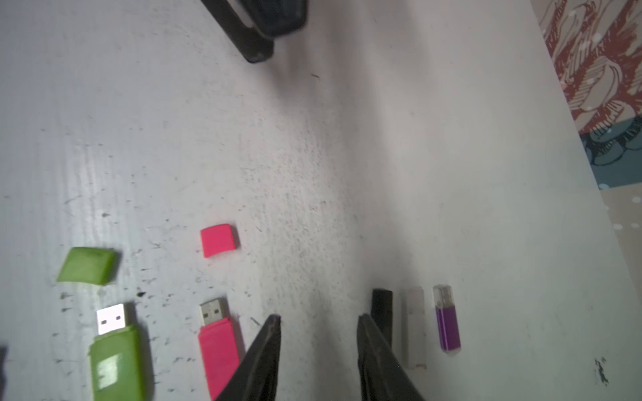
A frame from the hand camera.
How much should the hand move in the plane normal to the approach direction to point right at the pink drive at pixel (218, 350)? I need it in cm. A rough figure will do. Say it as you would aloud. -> left six centimetres, then down five centimetres
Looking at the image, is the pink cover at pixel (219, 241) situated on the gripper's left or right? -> left
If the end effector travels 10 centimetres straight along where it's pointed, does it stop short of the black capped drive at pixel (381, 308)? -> no
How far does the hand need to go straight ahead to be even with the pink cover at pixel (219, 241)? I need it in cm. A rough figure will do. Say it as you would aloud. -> five centimetres
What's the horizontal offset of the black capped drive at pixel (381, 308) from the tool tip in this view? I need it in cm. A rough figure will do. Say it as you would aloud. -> right five centimetres
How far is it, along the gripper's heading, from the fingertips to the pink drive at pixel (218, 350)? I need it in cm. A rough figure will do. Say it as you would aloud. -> two centimetres
